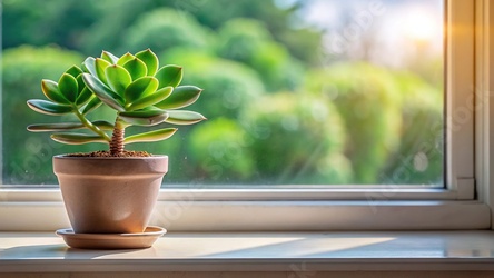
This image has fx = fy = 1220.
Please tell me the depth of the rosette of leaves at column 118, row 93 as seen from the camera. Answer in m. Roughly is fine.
Depth: 1.3m.
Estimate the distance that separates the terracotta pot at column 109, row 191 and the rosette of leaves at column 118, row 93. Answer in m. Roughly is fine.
About 0.1m apart.
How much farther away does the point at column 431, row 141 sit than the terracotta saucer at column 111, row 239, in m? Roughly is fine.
I'd say 0.2m.
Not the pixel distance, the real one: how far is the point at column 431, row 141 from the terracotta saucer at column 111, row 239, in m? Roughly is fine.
About 0.4m apart.
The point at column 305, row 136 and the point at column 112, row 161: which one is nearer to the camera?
That's the point at column 112, row 161.
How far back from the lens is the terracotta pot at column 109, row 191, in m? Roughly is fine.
1.3m or so.
